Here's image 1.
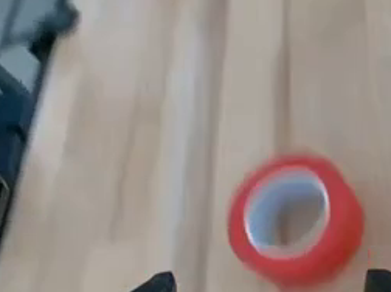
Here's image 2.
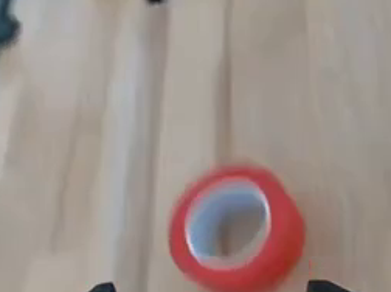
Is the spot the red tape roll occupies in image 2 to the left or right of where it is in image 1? left
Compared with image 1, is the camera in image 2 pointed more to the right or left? right
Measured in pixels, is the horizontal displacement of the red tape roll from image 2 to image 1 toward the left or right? right
